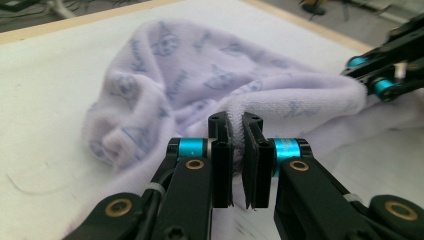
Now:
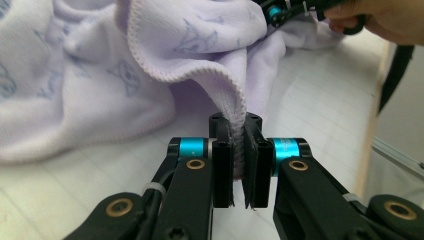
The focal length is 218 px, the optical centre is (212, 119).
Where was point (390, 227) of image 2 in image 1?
on the gripper
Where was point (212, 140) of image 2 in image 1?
on the gripper
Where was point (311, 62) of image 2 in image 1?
[405, 150]
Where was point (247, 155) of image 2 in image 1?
on the gripper
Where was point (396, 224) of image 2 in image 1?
on the gripper
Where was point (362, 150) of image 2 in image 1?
out of view
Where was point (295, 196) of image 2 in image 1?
on the gripper
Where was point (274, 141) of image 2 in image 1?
on the gripper
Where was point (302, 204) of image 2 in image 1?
on the gripper
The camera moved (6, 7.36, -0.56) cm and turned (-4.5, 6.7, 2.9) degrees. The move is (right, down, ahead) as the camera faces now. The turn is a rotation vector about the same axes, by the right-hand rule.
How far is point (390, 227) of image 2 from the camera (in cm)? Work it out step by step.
In image 1: it moves with the camera, so can't triangulate
Depth by eye ~ 5.1 cm
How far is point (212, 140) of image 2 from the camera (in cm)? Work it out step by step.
In image 1: it moves with the camera, so can't triangulate
Depth by eye ~ 8.7 cm
